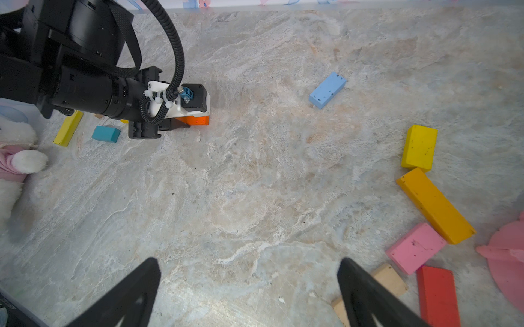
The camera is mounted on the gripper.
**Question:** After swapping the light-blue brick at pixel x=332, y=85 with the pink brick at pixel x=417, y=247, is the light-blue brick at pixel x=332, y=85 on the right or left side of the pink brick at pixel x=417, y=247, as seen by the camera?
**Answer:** right

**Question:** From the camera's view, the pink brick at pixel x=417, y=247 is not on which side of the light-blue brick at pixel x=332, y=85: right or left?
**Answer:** left

